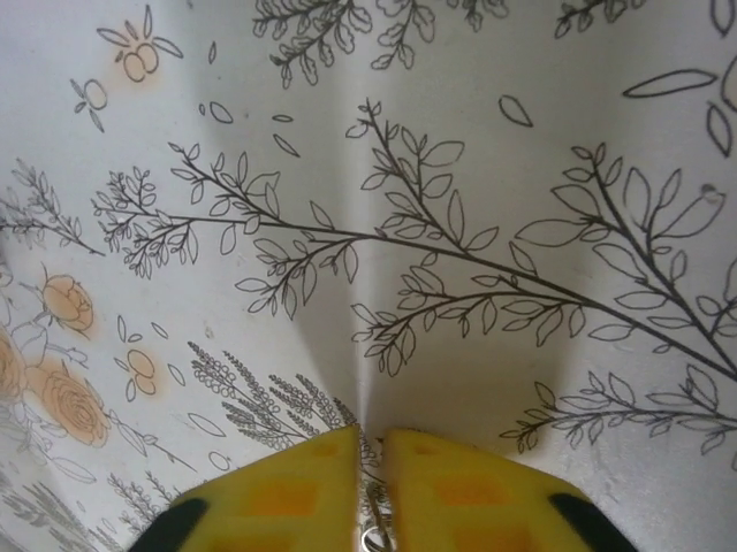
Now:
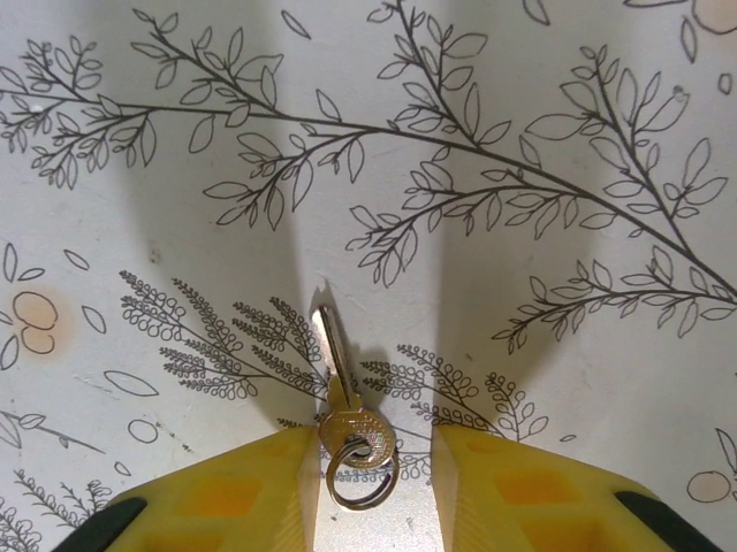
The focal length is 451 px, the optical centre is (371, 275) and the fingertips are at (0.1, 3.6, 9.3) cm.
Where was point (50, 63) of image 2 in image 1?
[124, 187]
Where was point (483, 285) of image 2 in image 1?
[485, 385]
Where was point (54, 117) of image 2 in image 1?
[132, 227]
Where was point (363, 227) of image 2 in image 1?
[364, 322]
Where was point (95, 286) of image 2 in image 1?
[173, 351]
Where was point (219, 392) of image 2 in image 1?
[267, 442]
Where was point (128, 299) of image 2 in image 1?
[196, 363]
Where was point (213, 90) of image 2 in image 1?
[231, 204]
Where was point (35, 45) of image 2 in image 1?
[114, 175]
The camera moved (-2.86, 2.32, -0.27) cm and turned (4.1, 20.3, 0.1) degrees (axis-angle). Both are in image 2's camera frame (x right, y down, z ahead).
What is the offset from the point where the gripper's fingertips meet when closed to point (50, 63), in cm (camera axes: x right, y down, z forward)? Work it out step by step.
In image 1: (124, 187)
Lens distortion: small
Without the rotation = (124, 187) rotated by (-4.1, -20.3, -0.1) degrees = (-142, 198)
Disparity in x = -142 - 50 = -192 px
Pixels from centre = -142 - 371 = -513 px
Depth = (focal length * move right - pixels from centre * move ahead) / disparity = (451 * (-2.86) - (-513) * (-0.27)) / (-192) = (-1289.86 - 138.51) / (-192) = -1428.37 / (-192) = 7.4 cm
Right of the camera = (x - centre x) * depth / focal length = (50 - 371) * 7.4 / 451 = -5.3 cm
Down from the camera = (y - centre y) * depth / focal length = (63 - 275) * 7.4 / 451 = -3.5 cm
Offset = (right, down, depth) - fingertips = (-5.3, -3.5, 7.4) - (0.1, 3.6, 9.3) = (-5.4, -7.1, -1.9) cm
Is that point where the fingertips would close? no
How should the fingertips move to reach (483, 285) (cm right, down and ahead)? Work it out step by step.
In image 1: (485, 385)
Lens distortion: small
Without the rotation = (485, 385) rotated by (-4.1, -20.3, -0.1) degrees = (323, 417)
Disparity in x = 323 - 483 = -160 px
Pixels from centre = 323 - 371 = -48 px
Depth = (focal length * move right - pixels from centre * move ahead) / disparity = (451 * (-2.86) - (-48) * (-0.27)) / (-160) = (-1289.86 - 12.96) / (-160) = -1302.82 / (-160) = 8.1 cm
Right of the camera = (x - centre x) * depth / focal length = (483 - 371) * 8.1 / 451 = 2.0 cm
Down from the camera = (y - centre y) * depth / focal length = (285 - 275) * 8.1 / 451 = 0.2 cm
Offset = (right, down, depth) - fingertips = (2.0, 0.2, 8.1) - (0.1, 3.6, 9.3) = (1.9, -3.4, -1.2) cm
Is that point where the fingertips would close? no
